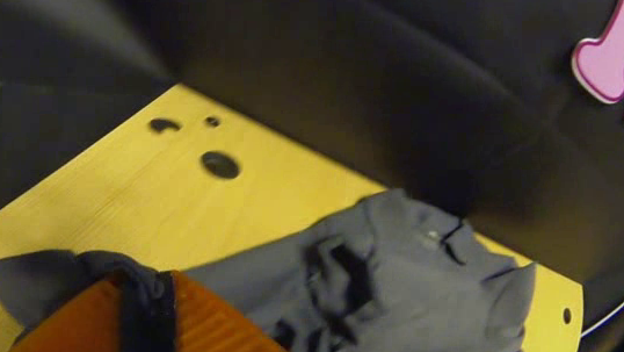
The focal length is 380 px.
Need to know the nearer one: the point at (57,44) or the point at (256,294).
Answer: point at (256,294)
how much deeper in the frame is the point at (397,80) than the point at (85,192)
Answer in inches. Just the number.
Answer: 3.9
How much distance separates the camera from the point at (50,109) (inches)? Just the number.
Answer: 18.3
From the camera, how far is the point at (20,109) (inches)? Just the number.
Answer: 17.1
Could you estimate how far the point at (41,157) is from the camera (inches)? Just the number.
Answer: 19.7
